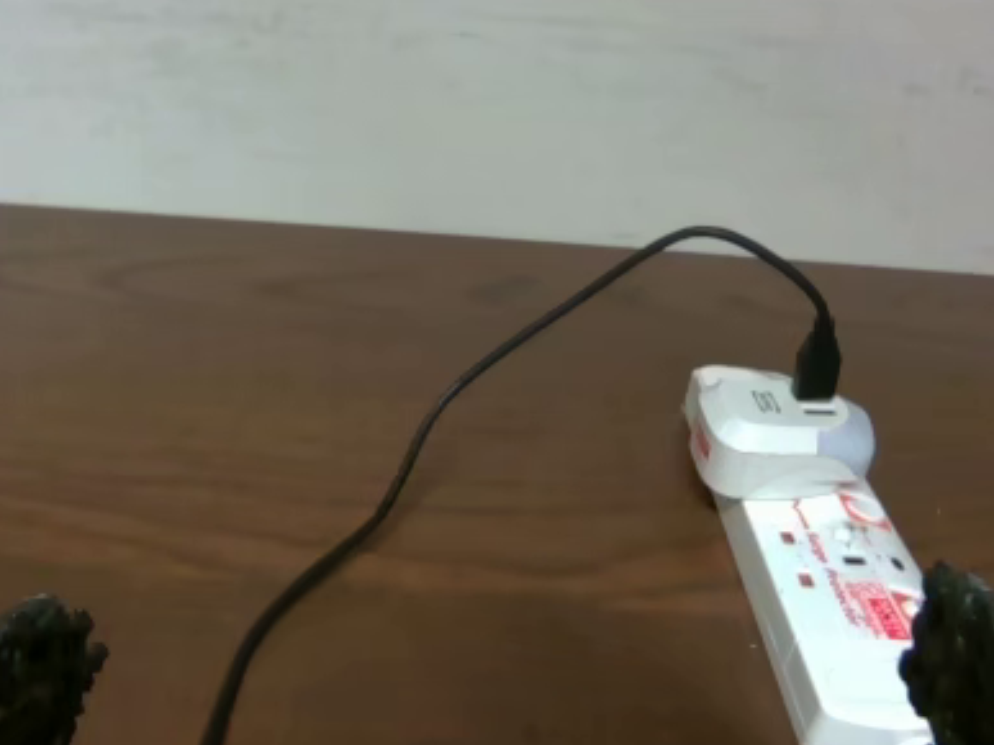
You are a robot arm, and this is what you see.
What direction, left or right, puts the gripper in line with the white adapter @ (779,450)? right
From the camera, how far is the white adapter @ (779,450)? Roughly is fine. 329 mm
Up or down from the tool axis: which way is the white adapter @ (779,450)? down
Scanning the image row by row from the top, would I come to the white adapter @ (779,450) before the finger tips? yes
